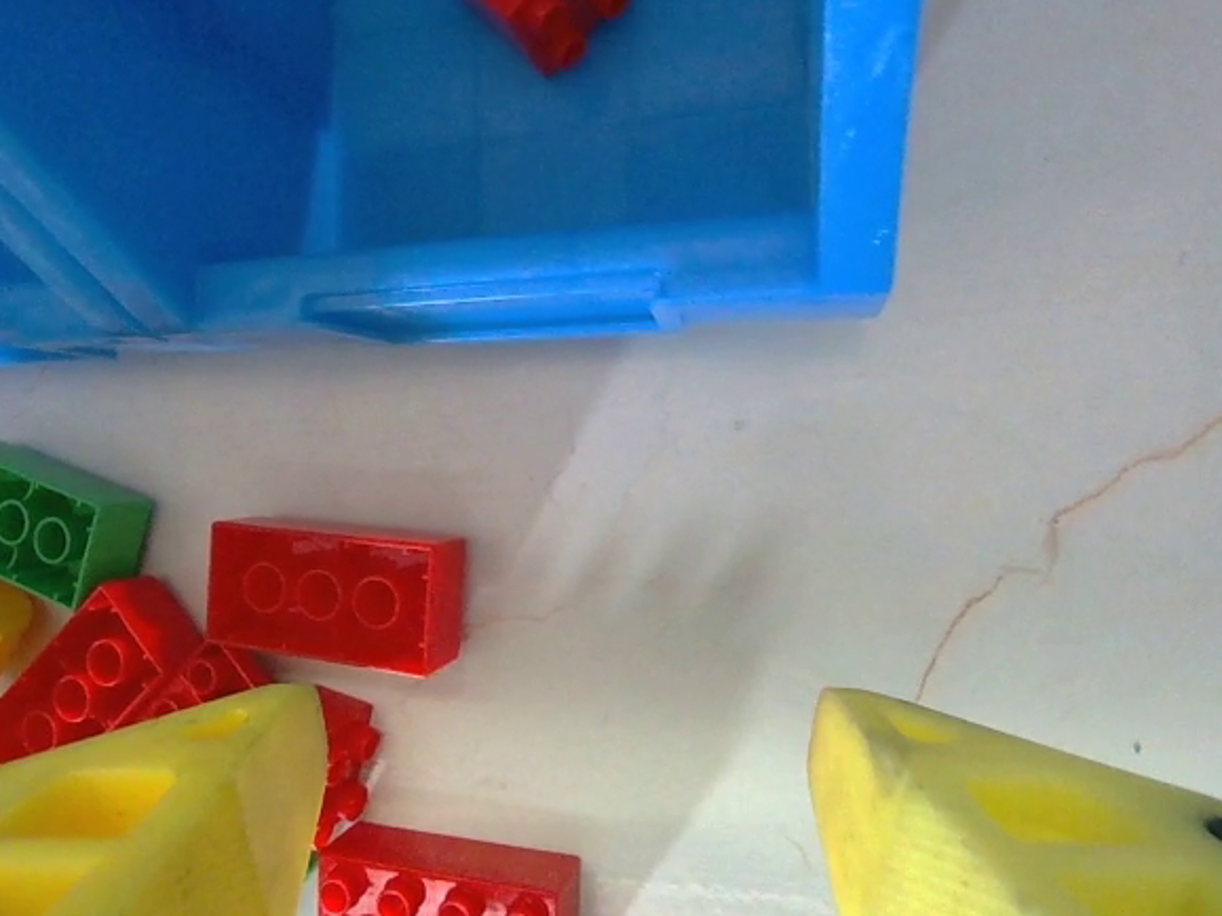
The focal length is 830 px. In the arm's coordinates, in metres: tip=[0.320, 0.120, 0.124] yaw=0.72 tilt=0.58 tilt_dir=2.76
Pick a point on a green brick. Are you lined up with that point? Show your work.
Green brick: pixel (24, 516)
Spot straight below the gripper: (697, 590)
Offset right in the picture ≈ -0.195 m
Offset up in the picture ≈ 0.014 m
Picture right, in the arm's axes = (cos(yaw), sin(yaw)) = (cos(0.72), sin(0.72)) = (0.752, 0.659)
Picture up, in the arm's axes = (-sin(yaw), cos(yaw)) = (-0.659, 0.752)
Move = offset right × picture right + offset up × picture up = -0.195 × (0.752, 0.659) + 0.014 × (-0.659, 0.752) = (-0.156, -0.118) m
Goal = tip + move = (0.320, 0.120) + (-0.156, -0.118) = (0.164, 0.002) m
Distance to move = √((-0.156)² + (-0.118)²) = 0.196 m
Lined up (within 0.02 m)? 0.196 ≥ 0.02, so no
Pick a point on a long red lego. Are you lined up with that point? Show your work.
Long red lego: pixel (404, 883)
Spot straight below the gripper: (697, 590)
Offset right in the picture ≈ -0.068 m
Offset up in the picture ≈ -0.071 m
Picture right, in the arm's axes = (cos(yaw), sin(yaw)) = (cos(0.72), sin(0.72)) = (0.752, 0.659)
Picture up, in the arm's axes = (-sin(yaw), cos(yaw)) = (-0.659, 0.752)
Move = offset right × picture right + offset up × picture up = -0.068 × (0.752, 0.659) + (-0.071) × (-0.659, 0.752) = (-0.004, -0.098) m
Goal = tip + move = (0.320, 0.120) + (-0.004, -0.098) = (0.316, 0.022) m
Distance to move = √((-0.004)² + (-0.098)²) = 0.098 m
Lined up (within 0.02 m)? 0.098 ≥ 0.02, so no
